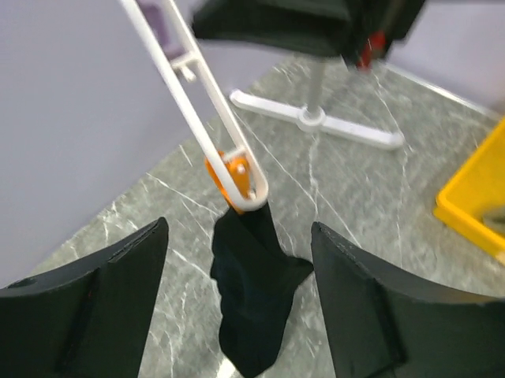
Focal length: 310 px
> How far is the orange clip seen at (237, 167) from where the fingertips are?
roughly 0.032 meters
